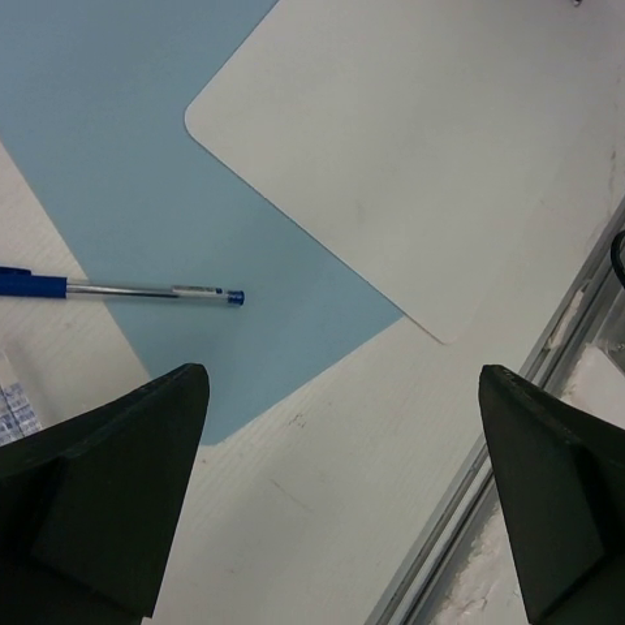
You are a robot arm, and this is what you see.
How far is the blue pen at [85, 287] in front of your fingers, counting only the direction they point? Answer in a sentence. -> In the gripper's forward direction, the gap from the tips to the blue pen at [85, 287] measures 3.3 in.
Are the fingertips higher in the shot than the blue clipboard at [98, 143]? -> No.
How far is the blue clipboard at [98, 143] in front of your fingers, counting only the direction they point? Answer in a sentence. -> In the gripper's forward direction, the gap from the tips to the blue clipboard at [98, 143] measures 5.6 in.
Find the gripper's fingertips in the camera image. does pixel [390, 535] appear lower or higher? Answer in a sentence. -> Pixel [390, 535] is lower in the camera image.
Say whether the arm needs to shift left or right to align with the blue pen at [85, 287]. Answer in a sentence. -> From the hand's current position, the blue pen at [85, 287] is to the left.
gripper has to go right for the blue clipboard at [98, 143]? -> no
